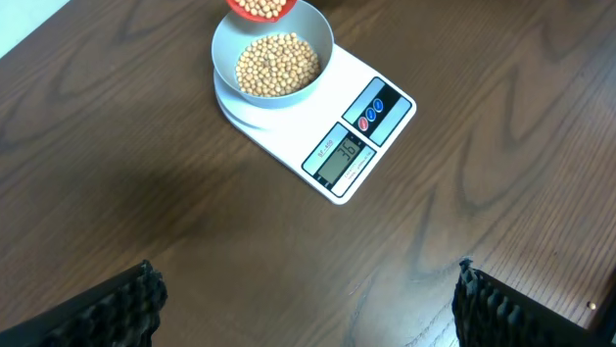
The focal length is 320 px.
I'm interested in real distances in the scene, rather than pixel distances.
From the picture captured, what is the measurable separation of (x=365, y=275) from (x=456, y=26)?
1.096ft

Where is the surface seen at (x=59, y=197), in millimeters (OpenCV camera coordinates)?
(-280, 27, 356)

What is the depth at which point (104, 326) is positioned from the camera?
0.07 metres

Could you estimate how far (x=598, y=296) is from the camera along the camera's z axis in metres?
0.31

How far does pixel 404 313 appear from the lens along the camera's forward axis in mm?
314

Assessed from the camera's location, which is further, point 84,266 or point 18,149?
point 18,149

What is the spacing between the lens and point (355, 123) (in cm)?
35.2

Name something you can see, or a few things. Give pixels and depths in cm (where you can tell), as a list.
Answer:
- bowl (222, 51): 32.3 cm
- scale (288, 144): 34.3 cm
- desk (142, 193): 35.5 cm
- scoop (260, 5)
- grey display (345, 153): 34.4 cm

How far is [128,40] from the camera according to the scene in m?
0.41

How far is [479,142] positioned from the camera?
36.2 cm

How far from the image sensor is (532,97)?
377 mm

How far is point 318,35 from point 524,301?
31.5 centimetres

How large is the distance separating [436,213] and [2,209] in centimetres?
47.9

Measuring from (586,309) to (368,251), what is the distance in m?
0.22

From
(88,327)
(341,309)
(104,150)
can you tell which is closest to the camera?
(88,327)

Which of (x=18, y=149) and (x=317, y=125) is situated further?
(x=18, y=149)

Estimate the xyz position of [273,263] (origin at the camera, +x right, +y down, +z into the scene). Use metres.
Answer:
(-0.036, 0.093, 0.331)

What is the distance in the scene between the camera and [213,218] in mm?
346
